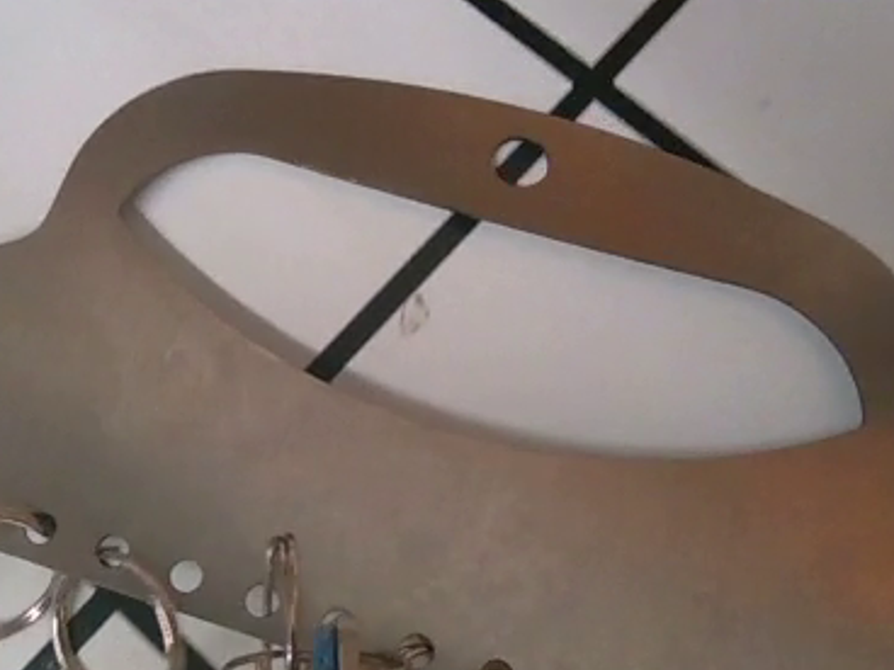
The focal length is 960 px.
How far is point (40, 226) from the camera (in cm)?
14.2
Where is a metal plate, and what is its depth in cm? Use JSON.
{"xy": [790, 598], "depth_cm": 12.5}
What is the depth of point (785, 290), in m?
0.13
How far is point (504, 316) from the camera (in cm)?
13.5
